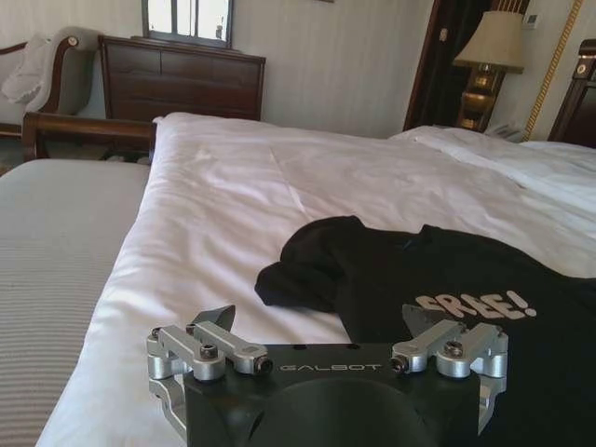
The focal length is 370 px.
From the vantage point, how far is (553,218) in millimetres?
904

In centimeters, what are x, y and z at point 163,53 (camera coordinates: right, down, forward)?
(-97.9, -125.3, 261.1)

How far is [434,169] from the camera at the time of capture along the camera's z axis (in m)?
1.16

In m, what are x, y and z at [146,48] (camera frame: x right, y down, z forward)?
(-1.086, -1.271, 2.577)

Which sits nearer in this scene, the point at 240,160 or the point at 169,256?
the point at 169,256

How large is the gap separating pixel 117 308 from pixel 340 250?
0.29 m

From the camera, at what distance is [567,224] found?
877 mm

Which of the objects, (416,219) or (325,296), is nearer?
(325,296)

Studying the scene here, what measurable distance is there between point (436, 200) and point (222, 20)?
2.84m

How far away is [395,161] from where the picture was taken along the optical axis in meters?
1.20

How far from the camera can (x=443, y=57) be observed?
3.38m

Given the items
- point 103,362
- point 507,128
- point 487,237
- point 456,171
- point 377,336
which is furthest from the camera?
point 507,128

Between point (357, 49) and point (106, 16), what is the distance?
2106 mm

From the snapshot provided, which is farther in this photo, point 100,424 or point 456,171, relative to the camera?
point 456,171

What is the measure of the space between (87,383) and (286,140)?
40.64 inches

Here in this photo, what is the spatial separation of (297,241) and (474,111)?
7.974 feet

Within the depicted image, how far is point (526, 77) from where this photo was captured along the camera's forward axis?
236.3 centimetres

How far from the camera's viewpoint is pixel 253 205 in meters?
0.72

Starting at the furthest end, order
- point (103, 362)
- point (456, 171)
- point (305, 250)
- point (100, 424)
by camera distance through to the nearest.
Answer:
1. point (456, 171)
2. point (305, 250)
3. point (103, 362)
4. point (100, 424)

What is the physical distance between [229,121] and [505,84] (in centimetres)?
212.7

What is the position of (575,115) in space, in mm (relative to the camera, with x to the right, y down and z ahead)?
(1512, -619, 2004)

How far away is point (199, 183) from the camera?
32.02 inches

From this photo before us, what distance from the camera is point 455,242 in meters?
0.66
